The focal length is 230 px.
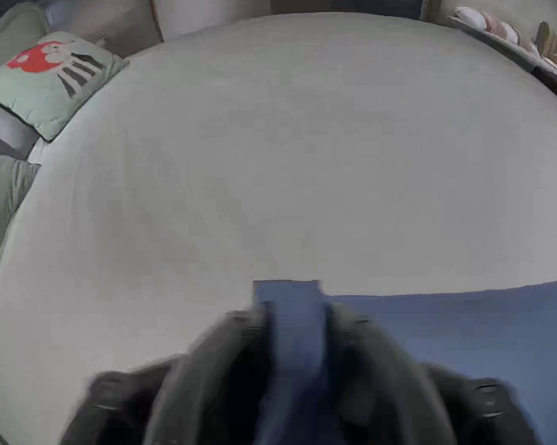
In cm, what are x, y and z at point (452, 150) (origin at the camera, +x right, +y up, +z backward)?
(16.7, 6.9, -16.6)

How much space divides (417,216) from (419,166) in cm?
4.8

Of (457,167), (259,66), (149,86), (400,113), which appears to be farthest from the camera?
(149,86)

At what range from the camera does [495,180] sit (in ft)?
0.488

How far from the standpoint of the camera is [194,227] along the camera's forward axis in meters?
0.182

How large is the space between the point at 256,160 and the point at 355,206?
9.1cm

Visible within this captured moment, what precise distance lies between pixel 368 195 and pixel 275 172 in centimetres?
7.8

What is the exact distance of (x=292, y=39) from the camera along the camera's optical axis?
0.373 m

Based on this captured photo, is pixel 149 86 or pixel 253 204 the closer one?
pixel 253 204

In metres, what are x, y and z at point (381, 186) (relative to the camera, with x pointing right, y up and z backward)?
(0.082, 0.028, -0.166)

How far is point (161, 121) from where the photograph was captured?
24.3 cm

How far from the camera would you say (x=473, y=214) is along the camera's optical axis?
145 millimetres

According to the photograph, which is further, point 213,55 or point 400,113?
point 213,55

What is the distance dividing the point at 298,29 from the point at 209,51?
9.07 inches

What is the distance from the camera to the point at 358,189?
0.169 m

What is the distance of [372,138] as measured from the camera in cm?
18.2

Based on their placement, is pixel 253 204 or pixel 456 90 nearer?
pixel 253 204

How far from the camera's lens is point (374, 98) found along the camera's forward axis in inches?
8.32

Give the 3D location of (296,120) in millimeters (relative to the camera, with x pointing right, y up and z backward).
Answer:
(16, 98, -202)

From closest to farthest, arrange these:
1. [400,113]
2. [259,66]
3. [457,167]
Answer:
[457,167]
[400,113]
[259,66]

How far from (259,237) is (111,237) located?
15.5 centimetres

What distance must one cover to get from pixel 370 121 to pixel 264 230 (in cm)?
14.4

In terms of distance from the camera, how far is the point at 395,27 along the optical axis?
445 mm
